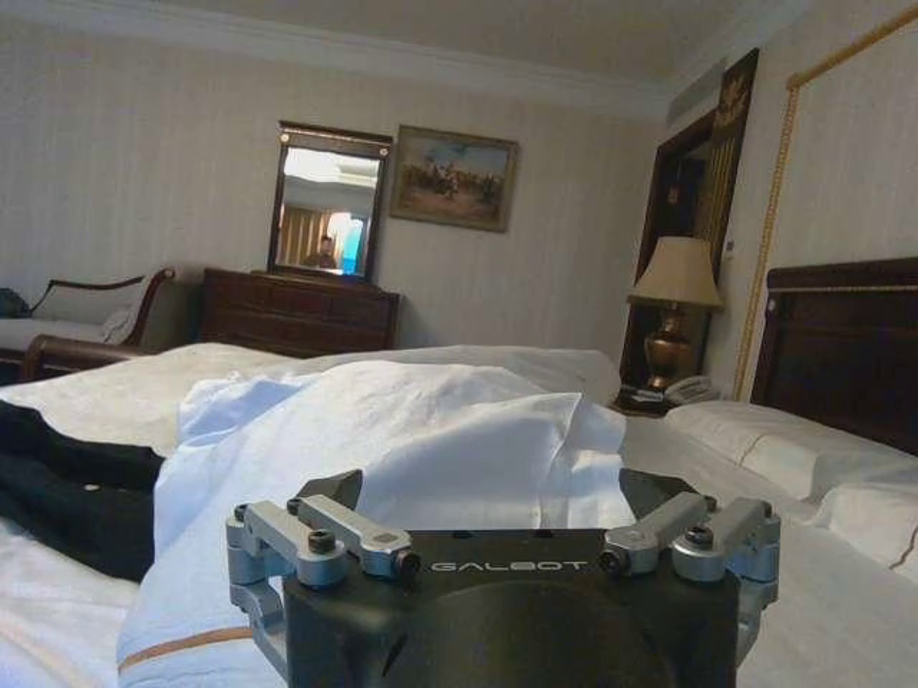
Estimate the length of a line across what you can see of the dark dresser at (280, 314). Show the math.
True size ≈ 111.4 cm
Edges: (204, 309), (395, 323)
Size in pixels = √((395 − 204)² + (323 − 309)²) = 192 px
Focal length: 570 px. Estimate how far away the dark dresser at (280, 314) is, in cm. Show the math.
Depth = focal length × true size / size in pixels = 570 × 111.4 / 192 = 330.7 cm
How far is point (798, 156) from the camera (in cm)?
219.1
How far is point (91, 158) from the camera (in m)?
3.664
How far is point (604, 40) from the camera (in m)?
3.235
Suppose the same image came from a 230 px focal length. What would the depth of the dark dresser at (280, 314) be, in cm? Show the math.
Depth = focal length × true size / size in pixels = 230 × 111.4 / 192 = 133.4 cm
